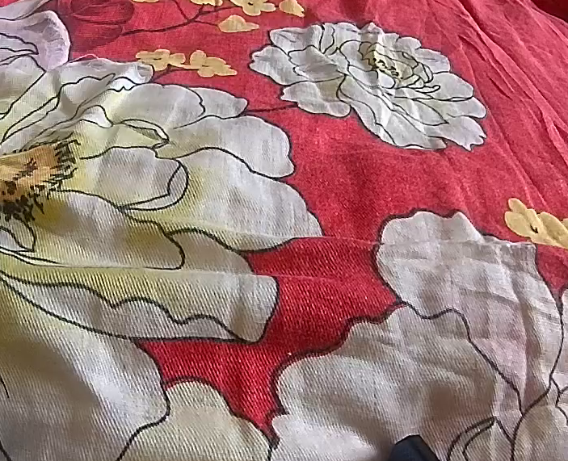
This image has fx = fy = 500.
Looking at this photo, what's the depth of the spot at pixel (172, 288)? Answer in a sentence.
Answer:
The depth is 11.6 cm.
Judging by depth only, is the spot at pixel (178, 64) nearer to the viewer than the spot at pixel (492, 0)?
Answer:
yep
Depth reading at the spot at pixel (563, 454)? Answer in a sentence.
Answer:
I'd say 11.0 cm.
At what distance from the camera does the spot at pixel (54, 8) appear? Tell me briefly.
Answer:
About 20.8 cm.
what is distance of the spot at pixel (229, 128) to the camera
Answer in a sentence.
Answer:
It's about 16.5 cm away.
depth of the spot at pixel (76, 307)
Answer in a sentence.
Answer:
The depth is 10.8 cm.
